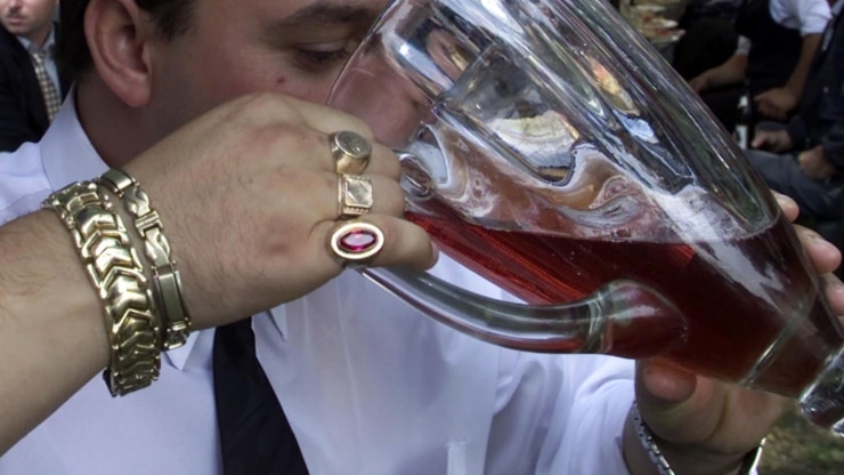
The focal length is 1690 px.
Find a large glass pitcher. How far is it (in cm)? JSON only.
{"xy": [615, 207], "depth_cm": 68.5}
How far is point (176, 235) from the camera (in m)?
0.633
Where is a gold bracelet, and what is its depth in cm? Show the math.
Location: (113, 286)
Endpoints: (80, 183), (145, 386)
Size in pixels = sqrt((145 - 80)**2 + (386 - 183)**2) = 213 px
Physical size ~ 7.9 cm
Distance from the camera = focal length * physical size / size in pixels = 1690 * 7.9 / 213 = 62.7 cm
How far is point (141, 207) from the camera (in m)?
0.632
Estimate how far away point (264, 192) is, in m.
0.630
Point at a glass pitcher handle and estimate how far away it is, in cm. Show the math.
Location: (546, 323)
Endpoints: (360, 270), (684, 332)
Size in pixels = sqrt((684 - 360)**2 + (332 - 270)**2) = 330 px
Physical size ~ 13.4 cm
Distance from the camera = focal length * physical size / size in pixels = 1690 * 13.4 / 330 = 68.6 cm
